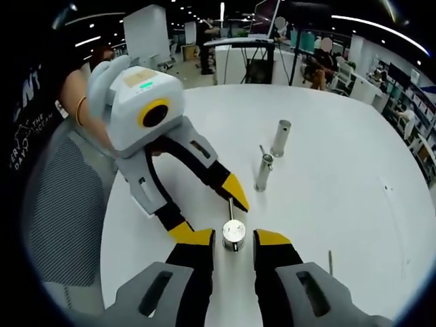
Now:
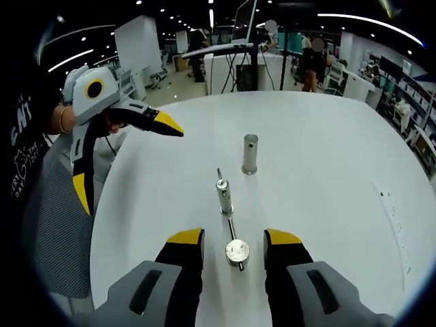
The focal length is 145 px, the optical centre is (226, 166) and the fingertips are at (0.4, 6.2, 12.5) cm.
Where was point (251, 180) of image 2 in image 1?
[276, 163]
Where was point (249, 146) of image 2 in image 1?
[283, 130]
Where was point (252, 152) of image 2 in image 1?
[284, 135]
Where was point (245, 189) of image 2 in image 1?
[271, 170]
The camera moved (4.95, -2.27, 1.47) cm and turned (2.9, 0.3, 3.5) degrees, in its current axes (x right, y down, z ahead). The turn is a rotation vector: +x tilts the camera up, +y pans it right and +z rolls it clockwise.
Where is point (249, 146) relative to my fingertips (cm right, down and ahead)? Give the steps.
Same point in image 1: (283, 130)
Lens distortion: too large to triangulate
Estimated depth ≈ 19.1 cm
Right of the camera = (x - centre x) * depth / focal length = (249 - 226) * 19.1 / 145 = 3.0 cm
Down from the camera = (y - centre y) * depth / focal length = (146 - 166) * 19.1 / 145 = -2.6 cm
Offset = (right, down, depth) - fingertips = (3.0, -2.6, 19.1) - (0.4, 6.2, 12.5) = (2.6, -8.8, 6.6) cm
Between the fingers? no
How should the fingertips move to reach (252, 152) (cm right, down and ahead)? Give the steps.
Same point in image 1: (284, 135)
Lens distortion: too large to triangulate
Estimated depth ≈ 19.7 cm
Right of the camera = (x - centre x) * depth / focal length = (252 - 226) * 19.7 / 145 = 3.5 cm
Down from the camera = (y - centre y) * depth / focal length = (152 - 166) * 19.7 / 145 = -1.9 cm
Offset = (right, down, depth) - fingertips = (3.5, -1.9, 19.7) - (0.4, 6.2, 12.5) = (3.1, -8.1, 7.2) cm
Between the fingers? no
